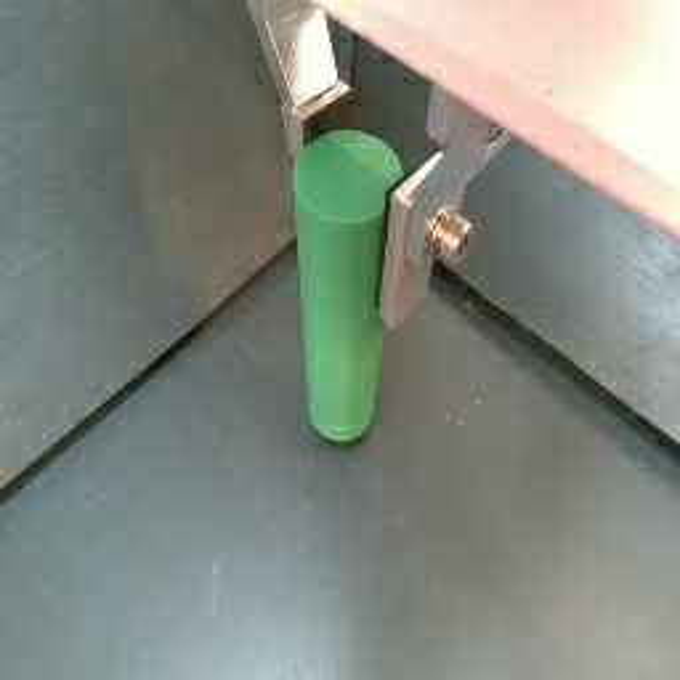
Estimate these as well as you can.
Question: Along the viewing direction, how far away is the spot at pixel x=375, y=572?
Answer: Roughly 17.7 cm from the viewpoint.

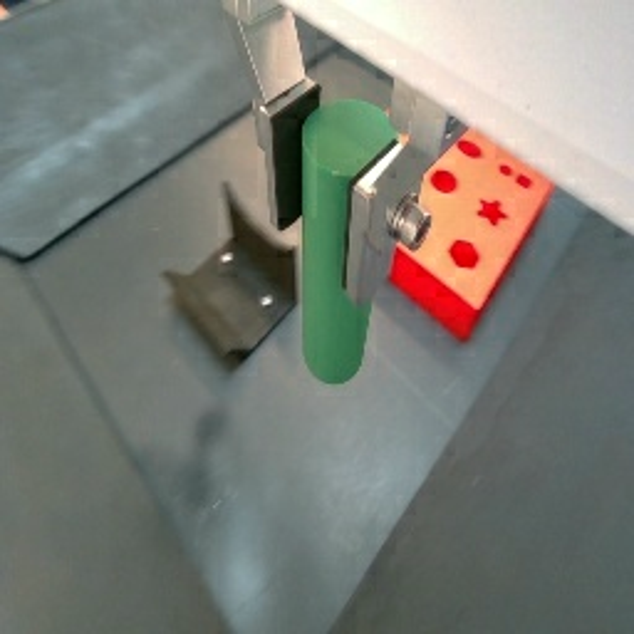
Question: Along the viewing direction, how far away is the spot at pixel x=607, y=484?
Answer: Roughly 25.9 cm from the viewpoint.

